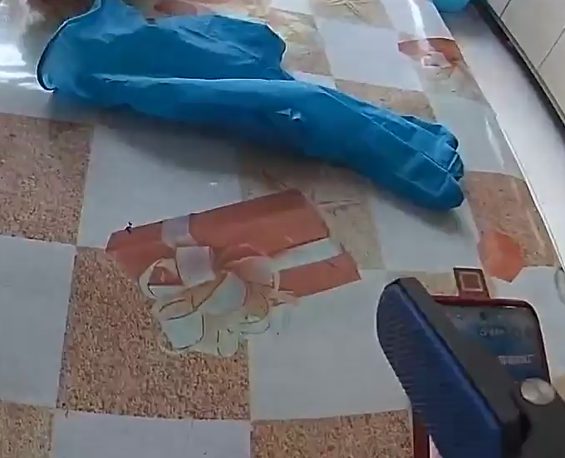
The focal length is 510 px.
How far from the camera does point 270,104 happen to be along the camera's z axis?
192 mm

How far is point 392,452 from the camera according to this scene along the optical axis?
6.30 inches

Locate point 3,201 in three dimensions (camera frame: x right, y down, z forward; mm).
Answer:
(-94, -7, 155)

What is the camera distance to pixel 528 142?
1.341m

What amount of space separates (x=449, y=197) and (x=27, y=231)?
0.567 feet

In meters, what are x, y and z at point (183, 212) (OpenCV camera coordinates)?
(-0.035, -0.006, 0.181)

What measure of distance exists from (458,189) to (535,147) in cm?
131.0

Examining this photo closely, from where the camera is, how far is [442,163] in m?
0.226

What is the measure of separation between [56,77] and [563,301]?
10.08 inches

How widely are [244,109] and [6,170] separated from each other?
0.092m

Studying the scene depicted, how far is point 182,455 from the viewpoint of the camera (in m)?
0.137

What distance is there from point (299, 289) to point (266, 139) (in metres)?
0.063

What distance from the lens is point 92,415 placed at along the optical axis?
0.133 metres

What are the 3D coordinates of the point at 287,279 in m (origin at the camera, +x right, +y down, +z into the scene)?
(0.002, 0.018, 0.181)

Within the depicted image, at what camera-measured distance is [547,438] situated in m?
0.069

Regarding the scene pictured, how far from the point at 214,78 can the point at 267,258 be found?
82 mm

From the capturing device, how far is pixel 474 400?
81 millimetres

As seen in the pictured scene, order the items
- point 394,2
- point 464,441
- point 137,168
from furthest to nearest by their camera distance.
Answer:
point 394,2
point 137,168
point 464,441

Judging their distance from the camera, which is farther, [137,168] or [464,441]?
[137,168]

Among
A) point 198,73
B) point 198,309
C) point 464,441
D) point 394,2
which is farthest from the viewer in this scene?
point 394,2

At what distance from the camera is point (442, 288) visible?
0.205 meters

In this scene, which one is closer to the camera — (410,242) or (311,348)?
(311,348)

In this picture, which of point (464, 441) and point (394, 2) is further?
point (394, 2)
